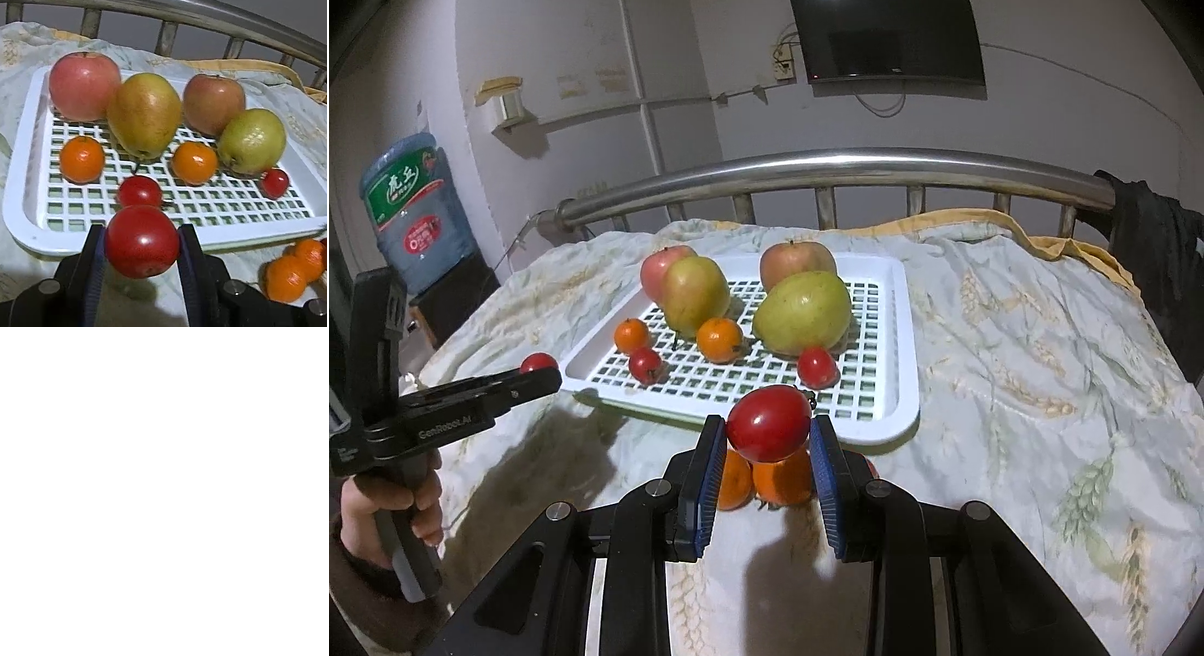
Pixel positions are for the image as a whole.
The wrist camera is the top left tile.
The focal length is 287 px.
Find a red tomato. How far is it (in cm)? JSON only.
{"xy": [143, 241], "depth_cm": 10.4}
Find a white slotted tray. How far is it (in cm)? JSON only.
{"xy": [19, 164], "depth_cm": 19.7}
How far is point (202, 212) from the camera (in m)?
0.246
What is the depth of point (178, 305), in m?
0.174
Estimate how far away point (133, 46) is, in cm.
149.4
